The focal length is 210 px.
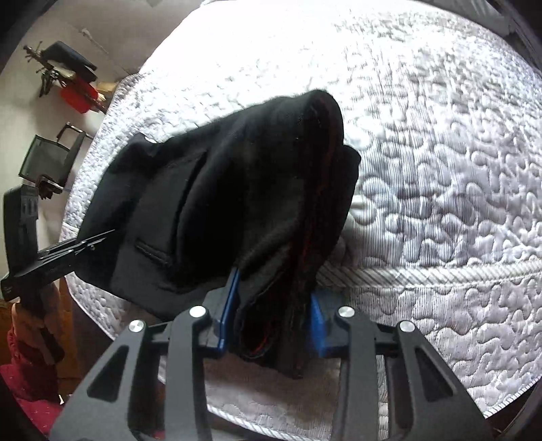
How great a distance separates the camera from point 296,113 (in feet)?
0.340

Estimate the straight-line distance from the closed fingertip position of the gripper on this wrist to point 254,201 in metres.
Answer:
0.052

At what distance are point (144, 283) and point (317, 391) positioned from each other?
0.178 meters

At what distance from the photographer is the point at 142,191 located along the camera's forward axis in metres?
0.210

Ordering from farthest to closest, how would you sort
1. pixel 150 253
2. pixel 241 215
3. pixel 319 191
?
pixel 150 253 > pixel 241 215 > pixel 319 191

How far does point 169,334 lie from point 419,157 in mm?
213

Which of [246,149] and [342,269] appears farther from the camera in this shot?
[342,269]

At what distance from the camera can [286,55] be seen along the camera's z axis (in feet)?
0.801

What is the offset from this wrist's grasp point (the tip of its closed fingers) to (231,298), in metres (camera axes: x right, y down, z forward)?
(-0.020, -0.002, -0.039)

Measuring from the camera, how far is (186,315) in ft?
0.243

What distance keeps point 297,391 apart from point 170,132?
375 mm

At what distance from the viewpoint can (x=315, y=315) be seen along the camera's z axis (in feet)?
0.267

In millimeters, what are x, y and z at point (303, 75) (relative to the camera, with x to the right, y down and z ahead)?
(40, -188, 216)

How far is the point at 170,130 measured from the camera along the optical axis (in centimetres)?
28.7

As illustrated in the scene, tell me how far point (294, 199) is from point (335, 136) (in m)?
0.043

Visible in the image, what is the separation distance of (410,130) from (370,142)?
0.046 meters

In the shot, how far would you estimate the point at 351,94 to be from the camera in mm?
182

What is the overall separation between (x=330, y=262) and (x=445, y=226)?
10.6 centimetres

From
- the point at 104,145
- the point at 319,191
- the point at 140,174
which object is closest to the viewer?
the point at 319,191

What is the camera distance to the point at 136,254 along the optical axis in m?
0.181

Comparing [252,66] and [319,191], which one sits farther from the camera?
[252,66]

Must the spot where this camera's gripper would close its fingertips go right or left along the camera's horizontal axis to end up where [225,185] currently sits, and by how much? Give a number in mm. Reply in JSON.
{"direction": "left", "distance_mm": 33}

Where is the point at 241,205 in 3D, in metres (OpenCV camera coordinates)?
(-0.021, -0.012, 0.141)

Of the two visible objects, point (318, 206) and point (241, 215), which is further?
point (241, 215)

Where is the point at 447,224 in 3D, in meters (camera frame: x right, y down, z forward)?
(0.145, 0.001, 0.127)

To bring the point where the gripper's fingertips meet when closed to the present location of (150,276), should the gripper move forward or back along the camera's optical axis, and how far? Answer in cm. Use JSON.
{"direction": "forward", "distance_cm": 3.3}

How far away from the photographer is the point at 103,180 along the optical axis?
211mm
